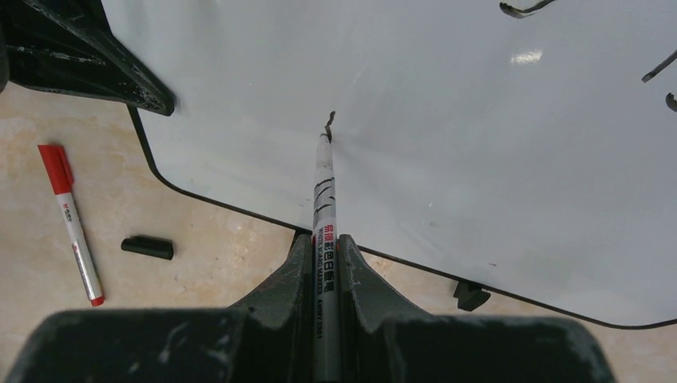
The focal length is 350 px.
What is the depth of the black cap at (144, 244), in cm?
29.6
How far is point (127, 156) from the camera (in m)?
0.288
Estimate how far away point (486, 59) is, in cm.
13.6
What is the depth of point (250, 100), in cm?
18.2
